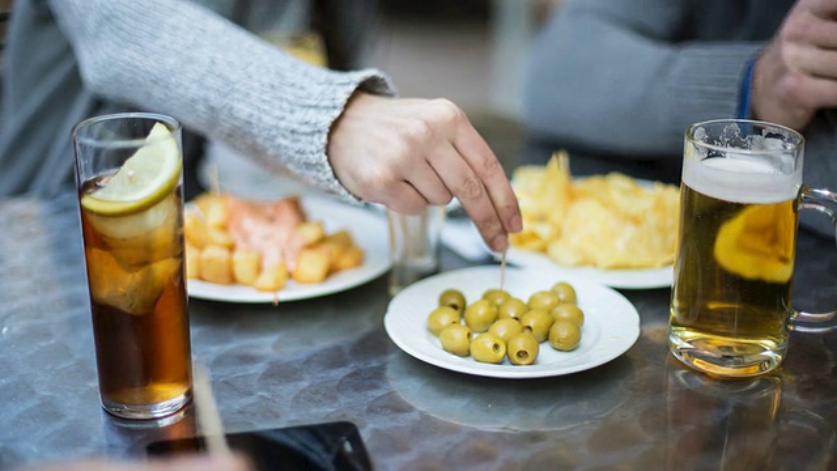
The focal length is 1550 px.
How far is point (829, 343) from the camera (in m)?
0.942
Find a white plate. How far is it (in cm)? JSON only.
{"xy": [519, 281], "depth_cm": 100.8}
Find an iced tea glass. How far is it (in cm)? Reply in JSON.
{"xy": [135, 261], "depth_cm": 82.1}
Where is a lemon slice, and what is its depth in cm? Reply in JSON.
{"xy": [140, 178], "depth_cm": 81.3}
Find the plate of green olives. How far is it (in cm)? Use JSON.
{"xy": [512, 321], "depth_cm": 91.8}
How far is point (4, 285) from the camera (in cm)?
102.1
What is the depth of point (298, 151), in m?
1.001
